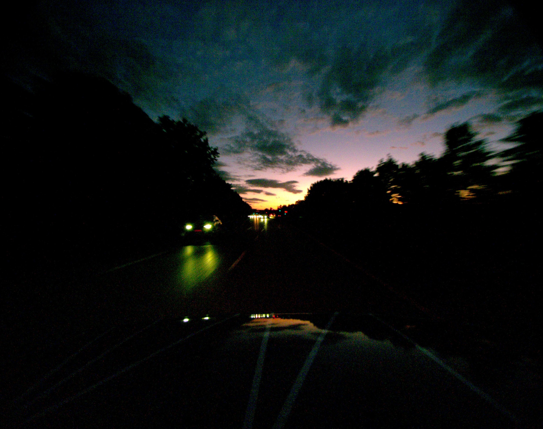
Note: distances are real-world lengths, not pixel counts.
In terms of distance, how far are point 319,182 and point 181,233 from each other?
51.7 m

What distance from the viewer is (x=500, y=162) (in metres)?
14.1

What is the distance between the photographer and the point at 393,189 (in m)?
29.2

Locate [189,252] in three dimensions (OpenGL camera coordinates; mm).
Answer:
(-3867, -1655, -8883)

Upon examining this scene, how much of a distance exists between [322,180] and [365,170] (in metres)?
28.2

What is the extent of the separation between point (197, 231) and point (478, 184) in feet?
89.5

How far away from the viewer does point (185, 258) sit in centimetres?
765

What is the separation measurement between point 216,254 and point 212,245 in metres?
2.46

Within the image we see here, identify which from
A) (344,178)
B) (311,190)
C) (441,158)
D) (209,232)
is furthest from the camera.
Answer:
(311,190)

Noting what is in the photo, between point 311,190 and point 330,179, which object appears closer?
point 330,179

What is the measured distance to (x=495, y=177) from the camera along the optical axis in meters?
15.5

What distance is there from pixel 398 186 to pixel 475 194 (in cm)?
1172

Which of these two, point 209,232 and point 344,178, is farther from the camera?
point 344,178

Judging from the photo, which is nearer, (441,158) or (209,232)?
(209,232)

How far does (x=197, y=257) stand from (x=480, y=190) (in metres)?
24.0

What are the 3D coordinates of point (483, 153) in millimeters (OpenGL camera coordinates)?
(20741, 6246, -18737)

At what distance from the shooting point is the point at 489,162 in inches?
736

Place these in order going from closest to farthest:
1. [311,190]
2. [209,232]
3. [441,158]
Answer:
[209,232], [441,158], [311,190]

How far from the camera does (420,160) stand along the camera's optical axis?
960 inches

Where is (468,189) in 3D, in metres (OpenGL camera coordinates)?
(19.69, 2.77, -19.19)

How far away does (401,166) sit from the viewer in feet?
99.2

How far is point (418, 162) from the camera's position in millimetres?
24907

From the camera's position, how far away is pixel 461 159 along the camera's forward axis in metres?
18.4
